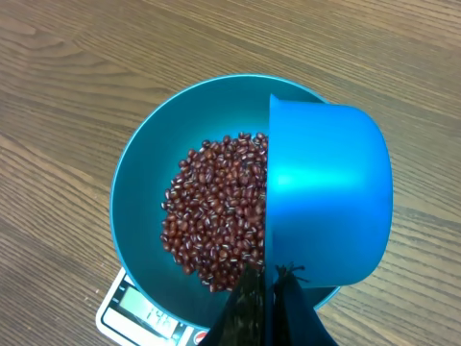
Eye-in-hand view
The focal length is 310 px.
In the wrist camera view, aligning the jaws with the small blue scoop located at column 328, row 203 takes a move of 0.018 meters to the right and 0.019 meters up.
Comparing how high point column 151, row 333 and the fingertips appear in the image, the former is lower.
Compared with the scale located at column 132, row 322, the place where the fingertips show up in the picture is higher.
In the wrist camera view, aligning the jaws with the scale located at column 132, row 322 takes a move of 0.119 meters to the left and 0.147 meters down.
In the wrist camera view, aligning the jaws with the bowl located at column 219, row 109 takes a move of 0.045 meters to the left and 0.015 meters up.
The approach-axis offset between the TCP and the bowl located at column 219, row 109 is 0.167 meters.
